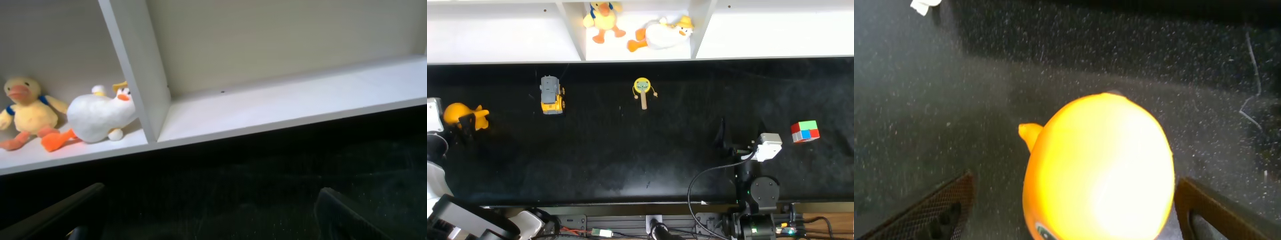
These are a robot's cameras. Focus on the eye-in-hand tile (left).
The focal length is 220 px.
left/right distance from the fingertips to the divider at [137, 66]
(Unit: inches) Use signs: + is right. -4.2
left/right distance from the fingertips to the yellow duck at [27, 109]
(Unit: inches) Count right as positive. -13.2
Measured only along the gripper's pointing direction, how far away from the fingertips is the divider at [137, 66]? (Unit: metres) 0.218
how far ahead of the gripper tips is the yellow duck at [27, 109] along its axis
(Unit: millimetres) 271
